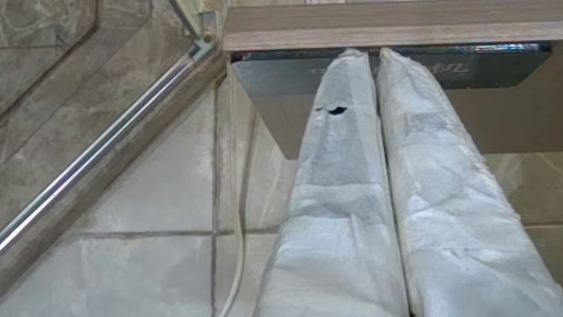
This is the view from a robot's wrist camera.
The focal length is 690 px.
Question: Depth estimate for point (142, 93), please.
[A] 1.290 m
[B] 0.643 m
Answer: [B]

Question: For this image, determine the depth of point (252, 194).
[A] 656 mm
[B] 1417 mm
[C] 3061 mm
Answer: [A]

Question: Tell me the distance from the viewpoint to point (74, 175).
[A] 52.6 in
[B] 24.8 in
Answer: [B]

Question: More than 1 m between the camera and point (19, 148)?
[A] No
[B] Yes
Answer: [A]

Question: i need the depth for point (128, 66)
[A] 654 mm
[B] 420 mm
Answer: [A]

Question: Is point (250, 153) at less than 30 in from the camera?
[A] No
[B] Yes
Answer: [B]

